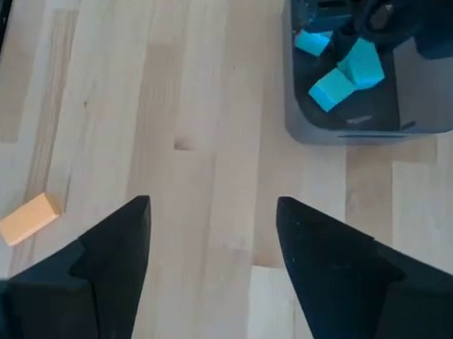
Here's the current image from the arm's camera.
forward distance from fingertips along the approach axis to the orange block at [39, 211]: 22.0 centimetres
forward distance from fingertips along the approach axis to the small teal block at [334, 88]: 25.3 centimetres
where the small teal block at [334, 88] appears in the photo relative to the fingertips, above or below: Above
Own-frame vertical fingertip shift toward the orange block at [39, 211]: Down
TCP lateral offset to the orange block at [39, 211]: Left: 16.7 centimetres
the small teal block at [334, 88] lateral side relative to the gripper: Right
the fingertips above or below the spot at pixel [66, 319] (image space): Above
